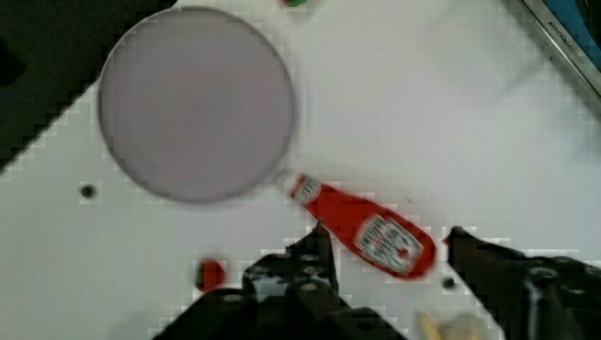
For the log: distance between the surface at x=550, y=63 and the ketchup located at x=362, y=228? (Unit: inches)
approx 12.8 inches
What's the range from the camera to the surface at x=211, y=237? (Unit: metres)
It's 0.537 metres away.
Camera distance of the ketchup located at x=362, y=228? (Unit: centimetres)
It's 49.7 centimetres away.
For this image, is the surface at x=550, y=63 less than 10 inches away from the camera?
No.
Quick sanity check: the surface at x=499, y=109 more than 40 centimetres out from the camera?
Yes.
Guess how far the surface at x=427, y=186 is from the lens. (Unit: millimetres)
It's 546 millimetres away.
